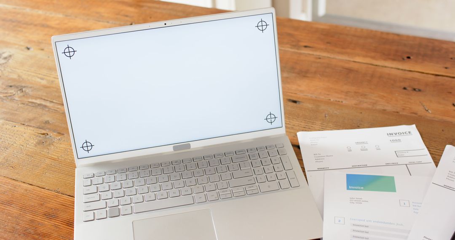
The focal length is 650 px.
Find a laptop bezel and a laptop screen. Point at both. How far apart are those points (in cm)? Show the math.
Laptop bezel: pixel (169, 148), depth ~ 107.1 cm
Laptop screen: pixel (171, 84), depth ~ 105.9 cm
Offset across the image ~ 10.4 cm
Depth offset = 107.1 - 105.9 = 1.2 cm
Straight-line distance = sqrt(offset across the image**2 + depth offset**2) = sqrt(10.4**2 + 1.2**2) = 10.5 cm
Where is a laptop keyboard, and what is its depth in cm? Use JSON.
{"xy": [187, 182], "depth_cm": 102.8}
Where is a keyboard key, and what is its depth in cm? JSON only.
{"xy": [163, 204], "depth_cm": 99.5}
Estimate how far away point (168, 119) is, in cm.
106.8
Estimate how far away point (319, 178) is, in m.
1.050
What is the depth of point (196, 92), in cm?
106.8
